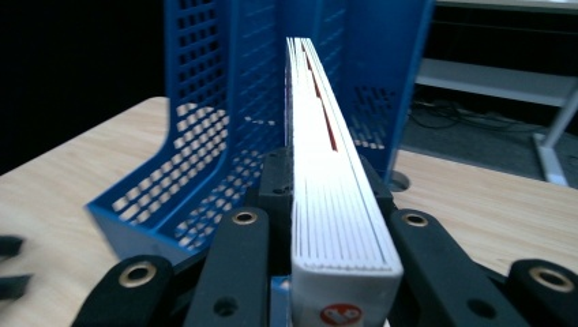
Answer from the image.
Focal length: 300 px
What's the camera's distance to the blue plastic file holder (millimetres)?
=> The distance between the lens and the blue plastic file holder is 402 mm.
